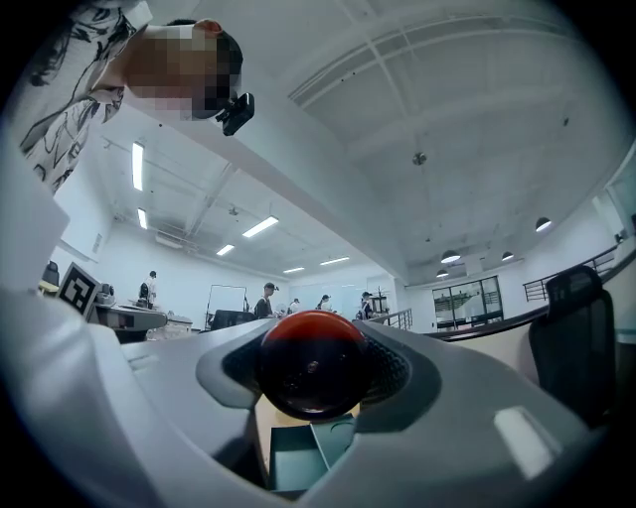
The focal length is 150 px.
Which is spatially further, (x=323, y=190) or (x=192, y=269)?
(x=192, y=269)

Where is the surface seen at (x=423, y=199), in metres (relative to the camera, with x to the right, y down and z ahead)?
(2.624, -1.224, 3.205)

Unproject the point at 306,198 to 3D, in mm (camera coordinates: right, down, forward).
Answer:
(-114, -467, 1359)

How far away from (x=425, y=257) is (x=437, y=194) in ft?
12.643

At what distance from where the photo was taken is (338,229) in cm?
188.9

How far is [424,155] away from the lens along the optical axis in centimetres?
146.8

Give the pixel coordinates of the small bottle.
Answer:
(309, 362)

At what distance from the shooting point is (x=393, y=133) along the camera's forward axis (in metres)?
1.897

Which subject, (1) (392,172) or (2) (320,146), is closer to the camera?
(2) (320,146)

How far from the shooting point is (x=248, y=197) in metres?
3.251

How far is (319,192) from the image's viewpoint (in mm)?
1460

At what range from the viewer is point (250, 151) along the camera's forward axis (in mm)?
872

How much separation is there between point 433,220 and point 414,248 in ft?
5.934

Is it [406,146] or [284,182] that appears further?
[406,146]

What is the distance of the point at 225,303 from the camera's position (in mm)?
3820

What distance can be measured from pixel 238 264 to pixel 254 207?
10.959 feet

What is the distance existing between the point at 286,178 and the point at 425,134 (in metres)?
2.505

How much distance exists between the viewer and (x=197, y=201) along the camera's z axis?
303.6 centimetres
